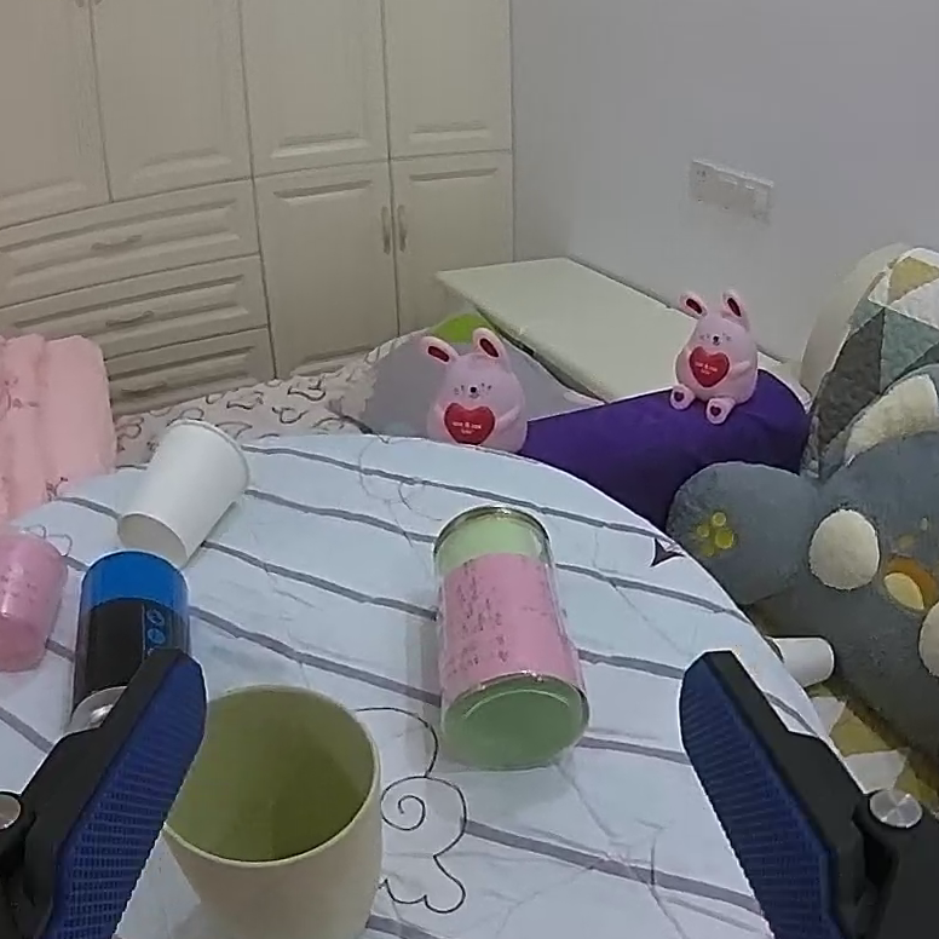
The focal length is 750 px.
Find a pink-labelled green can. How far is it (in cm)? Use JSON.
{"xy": [508, 662], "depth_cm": 31.5}
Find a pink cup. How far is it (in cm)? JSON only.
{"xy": [11, 597], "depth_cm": 37.9}
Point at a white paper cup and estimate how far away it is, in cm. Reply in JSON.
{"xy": [193, 482], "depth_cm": 47.8}
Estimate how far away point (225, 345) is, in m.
2.086
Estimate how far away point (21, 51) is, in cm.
148.1
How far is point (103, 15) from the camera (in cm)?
152.3
